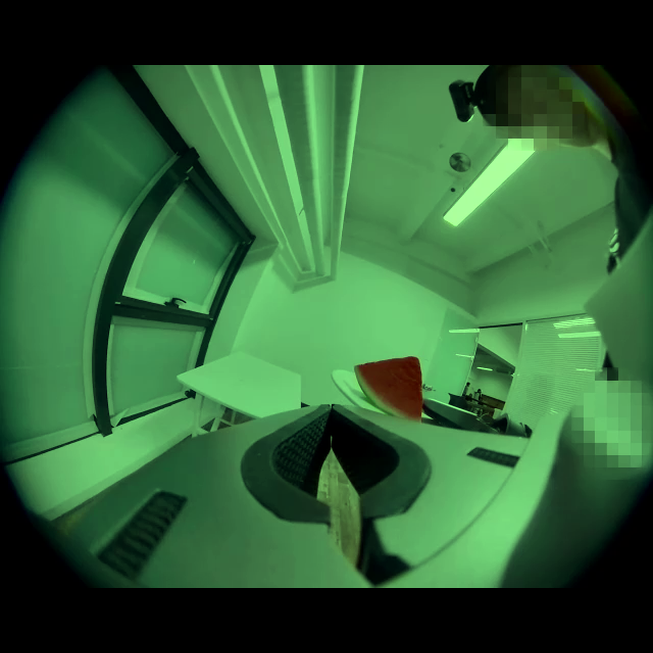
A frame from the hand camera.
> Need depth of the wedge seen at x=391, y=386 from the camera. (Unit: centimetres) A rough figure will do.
15 centimetres
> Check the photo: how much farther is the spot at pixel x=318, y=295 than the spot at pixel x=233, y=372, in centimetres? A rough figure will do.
134 centimetres
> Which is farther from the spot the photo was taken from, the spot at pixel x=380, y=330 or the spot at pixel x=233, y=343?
the spot at pixel x=380, y=330
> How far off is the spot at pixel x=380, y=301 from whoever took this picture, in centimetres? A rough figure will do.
214 centimetres
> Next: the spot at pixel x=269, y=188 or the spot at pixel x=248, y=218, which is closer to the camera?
the spot at pixel x=269, y=188
